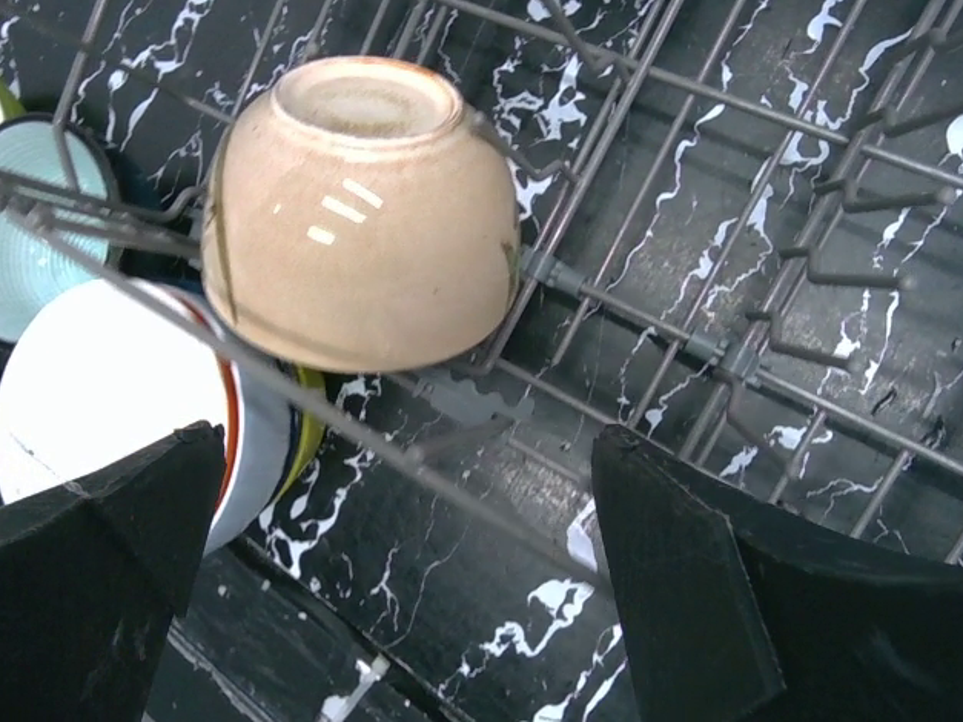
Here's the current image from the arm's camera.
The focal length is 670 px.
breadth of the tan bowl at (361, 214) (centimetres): 10
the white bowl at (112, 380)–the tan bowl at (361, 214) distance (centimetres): 14
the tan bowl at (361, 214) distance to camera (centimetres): 19
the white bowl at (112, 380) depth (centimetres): 26
